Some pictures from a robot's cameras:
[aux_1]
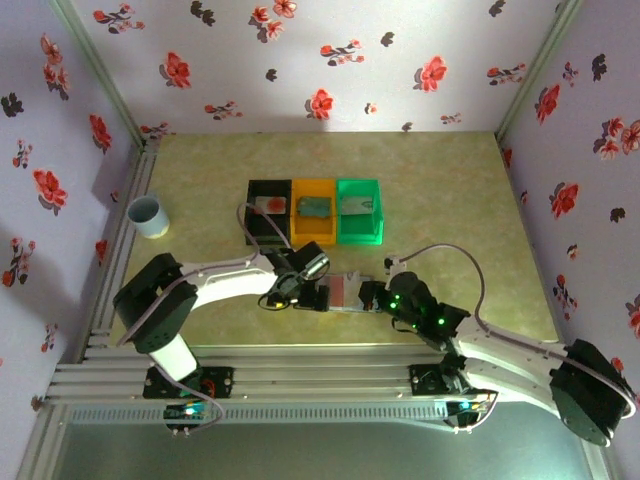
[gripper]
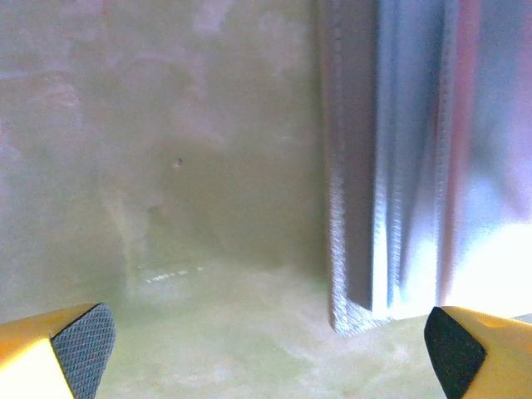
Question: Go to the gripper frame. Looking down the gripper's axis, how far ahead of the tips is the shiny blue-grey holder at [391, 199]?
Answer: 0.9 centimetres.

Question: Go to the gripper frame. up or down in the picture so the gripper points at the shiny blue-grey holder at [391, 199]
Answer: Up.

